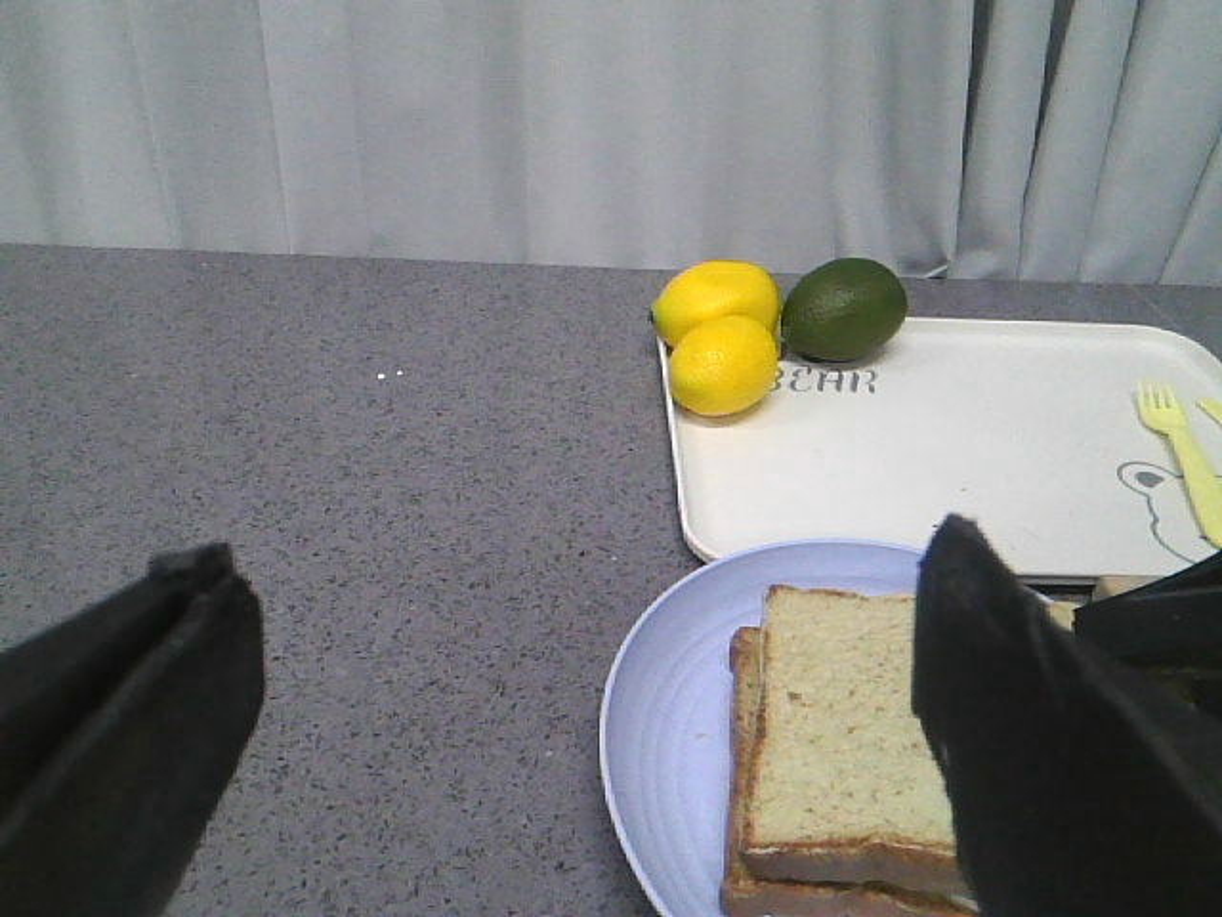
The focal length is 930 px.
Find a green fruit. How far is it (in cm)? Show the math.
Pixel: (844, 308)
Opposite edges: (781, 311), (907, 311)
Apparent span = 907 - 781 = 126 px
Actual span ≈ 8.0 cm
Distance from the camera = focal length * actual span / apparent span = 930 * 8.0 / 126 = 59.0 cm
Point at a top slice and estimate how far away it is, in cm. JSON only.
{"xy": [850, 726], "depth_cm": 34.9}
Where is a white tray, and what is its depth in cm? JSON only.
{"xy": [955, 440], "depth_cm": 56.6}
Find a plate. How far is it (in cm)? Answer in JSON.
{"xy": [669, 709], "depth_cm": 37.6}
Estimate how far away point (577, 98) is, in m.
0.681
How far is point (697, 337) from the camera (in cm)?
56.0
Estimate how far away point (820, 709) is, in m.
0.358
